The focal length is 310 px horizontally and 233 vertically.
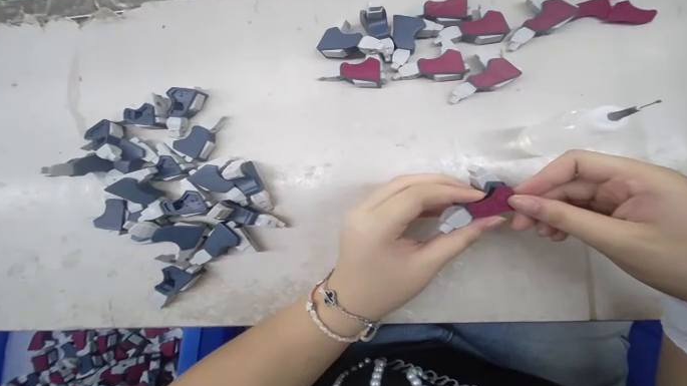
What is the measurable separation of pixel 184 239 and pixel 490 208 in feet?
0.796

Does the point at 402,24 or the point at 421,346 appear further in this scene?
the point at 421,346

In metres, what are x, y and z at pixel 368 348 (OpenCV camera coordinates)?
(0.026, 0.203, 0.338)

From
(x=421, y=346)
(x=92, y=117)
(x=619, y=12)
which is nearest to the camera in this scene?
(x=619, y=12)

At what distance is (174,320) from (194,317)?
0.020m

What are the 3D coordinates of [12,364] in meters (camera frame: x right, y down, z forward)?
(-0.561, 0.382, 0.598)

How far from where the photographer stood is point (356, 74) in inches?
9.96

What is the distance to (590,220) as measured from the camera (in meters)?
0.168

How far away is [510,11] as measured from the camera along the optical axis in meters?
0.245

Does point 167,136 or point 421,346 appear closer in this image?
point 167,136

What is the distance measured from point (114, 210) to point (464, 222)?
0.968ft

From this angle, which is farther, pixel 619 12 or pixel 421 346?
pixel 421 346

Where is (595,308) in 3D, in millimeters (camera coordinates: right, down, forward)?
(195, 117, 251)

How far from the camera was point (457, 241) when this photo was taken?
0.200 meters

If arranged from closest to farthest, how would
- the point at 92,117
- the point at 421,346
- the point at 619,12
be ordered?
the point at 619,12 < the point at 92,117 < the point at 421,346

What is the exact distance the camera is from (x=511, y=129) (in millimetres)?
249

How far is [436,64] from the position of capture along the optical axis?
0.783 feet

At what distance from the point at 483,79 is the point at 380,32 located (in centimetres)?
10.1

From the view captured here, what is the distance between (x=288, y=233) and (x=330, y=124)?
0.132 metres

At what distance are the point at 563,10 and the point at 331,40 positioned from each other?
189 millimetres

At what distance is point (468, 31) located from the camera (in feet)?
0.771

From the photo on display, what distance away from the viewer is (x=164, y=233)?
270 mm

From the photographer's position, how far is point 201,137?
27.7 centimetres
